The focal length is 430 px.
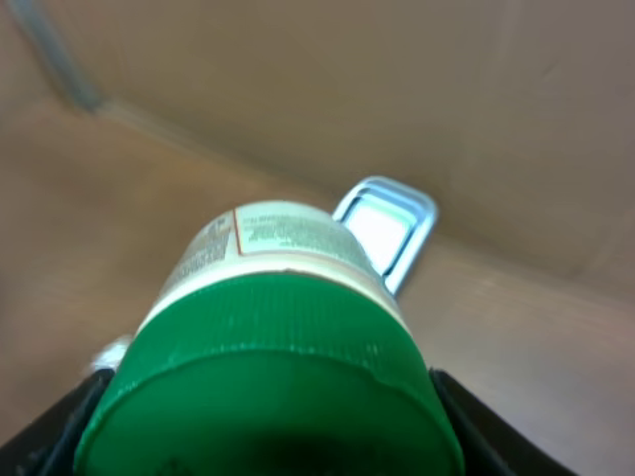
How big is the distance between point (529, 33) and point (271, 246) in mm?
289

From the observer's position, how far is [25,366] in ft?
1.458

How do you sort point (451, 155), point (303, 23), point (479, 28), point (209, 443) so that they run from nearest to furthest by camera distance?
1. point (209, 443)
2. point (479, 28)
3. point (303, 23)
4. point (451, 155)

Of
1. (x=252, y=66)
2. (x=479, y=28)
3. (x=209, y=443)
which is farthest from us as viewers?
(x=252, y=66)

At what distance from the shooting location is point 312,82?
1.393 feet

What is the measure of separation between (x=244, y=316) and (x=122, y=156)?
25.14 inches

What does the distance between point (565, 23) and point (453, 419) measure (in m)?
0.298

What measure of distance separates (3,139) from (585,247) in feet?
2.739

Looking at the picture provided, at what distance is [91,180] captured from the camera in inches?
23.78

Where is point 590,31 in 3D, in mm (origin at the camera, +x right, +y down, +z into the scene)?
(170, -130, 281)

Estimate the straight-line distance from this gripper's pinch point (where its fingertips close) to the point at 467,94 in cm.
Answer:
32.7

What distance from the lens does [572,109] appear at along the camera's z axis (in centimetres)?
32.5

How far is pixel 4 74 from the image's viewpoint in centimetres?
70.8

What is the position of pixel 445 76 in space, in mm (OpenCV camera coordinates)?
(102, -130, 352)

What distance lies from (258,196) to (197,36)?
0.205 m

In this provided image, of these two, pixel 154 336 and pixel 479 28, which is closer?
pixel 154 336

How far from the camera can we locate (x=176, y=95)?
56.2cm

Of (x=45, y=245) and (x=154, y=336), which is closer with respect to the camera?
(x=154, y=336)

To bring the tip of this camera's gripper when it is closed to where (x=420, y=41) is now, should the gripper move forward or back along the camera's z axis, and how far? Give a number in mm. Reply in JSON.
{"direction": "forward", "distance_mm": 244}

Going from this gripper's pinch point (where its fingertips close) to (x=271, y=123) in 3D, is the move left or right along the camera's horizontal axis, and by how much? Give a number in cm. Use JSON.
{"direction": "left", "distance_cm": 4.7}

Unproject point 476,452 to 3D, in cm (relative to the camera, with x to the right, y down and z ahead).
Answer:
(2.5, 3.4, 7.1)

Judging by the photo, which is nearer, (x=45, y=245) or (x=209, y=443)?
(x=209, y=443)

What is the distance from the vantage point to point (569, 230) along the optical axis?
0.414m

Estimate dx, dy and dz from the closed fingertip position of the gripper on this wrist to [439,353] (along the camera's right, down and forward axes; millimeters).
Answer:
(128, 80, 340)

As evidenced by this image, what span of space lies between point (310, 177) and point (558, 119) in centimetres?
28.8

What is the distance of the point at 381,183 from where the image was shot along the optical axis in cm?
45.3

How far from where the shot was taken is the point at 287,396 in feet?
0.219
